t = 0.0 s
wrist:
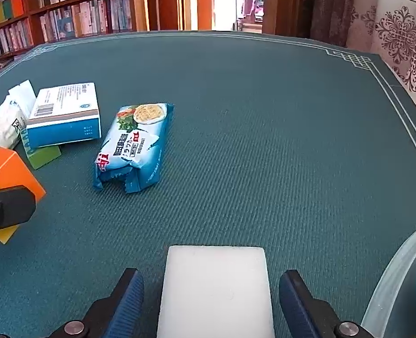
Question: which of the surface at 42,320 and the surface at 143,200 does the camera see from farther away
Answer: The surface at 143,200

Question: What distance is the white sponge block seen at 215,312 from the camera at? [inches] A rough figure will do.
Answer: Roughly 4 inches

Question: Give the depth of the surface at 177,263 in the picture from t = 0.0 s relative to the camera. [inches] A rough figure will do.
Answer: Roughly 4 inches

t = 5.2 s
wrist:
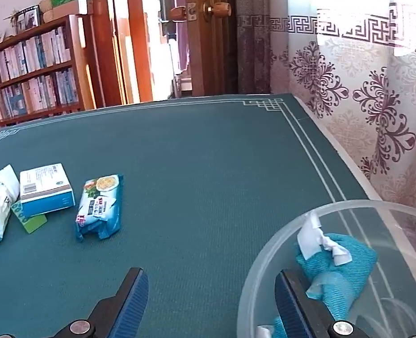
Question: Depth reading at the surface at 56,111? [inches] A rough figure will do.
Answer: Roughly 57 inches

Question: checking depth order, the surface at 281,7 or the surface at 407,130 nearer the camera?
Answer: The surface at 407,130

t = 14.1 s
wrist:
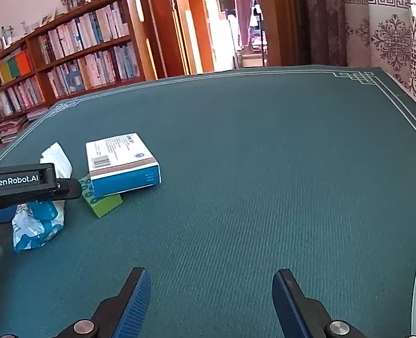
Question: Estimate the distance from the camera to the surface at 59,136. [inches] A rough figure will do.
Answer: Roughly 17 inches

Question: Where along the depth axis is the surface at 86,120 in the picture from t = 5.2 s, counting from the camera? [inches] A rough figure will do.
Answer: Roughly 21 inches

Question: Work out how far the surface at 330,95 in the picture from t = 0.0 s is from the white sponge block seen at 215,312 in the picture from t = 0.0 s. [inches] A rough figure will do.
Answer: Roughly 11 inches

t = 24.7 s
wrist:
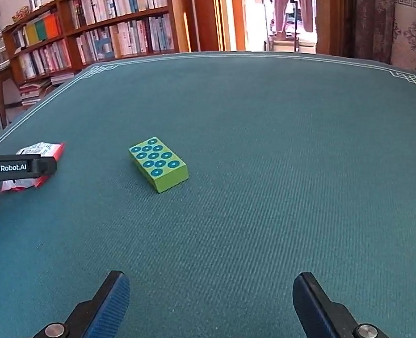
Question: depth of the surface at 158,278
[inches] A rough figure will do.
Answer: Roughly 6 inches

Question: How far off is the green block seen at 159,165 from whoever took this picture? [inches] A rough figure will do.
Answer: Roughly 9 inches

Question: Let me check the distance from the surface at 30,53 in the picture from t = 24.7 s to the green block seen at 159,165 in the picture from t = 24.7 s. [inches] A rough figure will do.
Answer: Roughly 88 inches

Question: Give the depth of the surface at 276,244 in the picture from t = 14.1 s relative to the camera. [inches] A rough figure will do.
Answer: Roughly 7 inches

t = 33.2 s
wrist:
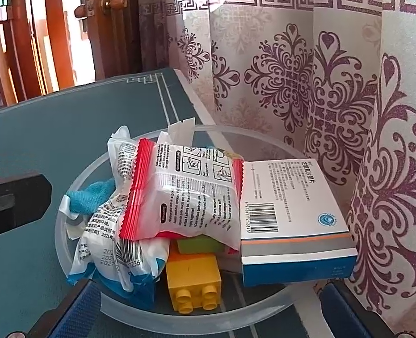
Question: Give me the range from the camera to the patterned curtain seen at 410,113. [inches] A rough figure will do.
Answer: Roughly 3 inches

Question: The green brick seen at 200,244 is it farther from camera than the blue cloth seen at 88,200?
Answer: No

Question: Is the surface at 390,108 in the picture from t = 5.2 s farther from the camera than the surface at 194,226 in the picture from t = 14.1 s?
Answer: Yes

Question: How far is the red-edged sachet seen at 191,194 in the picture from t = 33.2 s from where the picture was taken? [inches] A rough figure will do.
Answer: Roughly 5 inches

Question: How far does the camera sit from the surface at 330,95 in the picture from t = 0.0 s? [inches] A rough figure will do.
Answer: Roughly 11 inches

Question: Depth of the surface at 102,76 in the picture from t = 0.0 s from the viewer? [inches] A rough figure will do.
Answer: Roughly 13 inches

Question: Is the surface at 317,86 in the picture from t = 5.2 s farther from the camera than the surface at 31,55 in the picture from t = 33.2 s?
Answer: No

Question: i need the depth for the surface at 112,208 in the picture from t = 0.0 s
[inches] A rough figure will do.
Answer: Roughly 7 inches

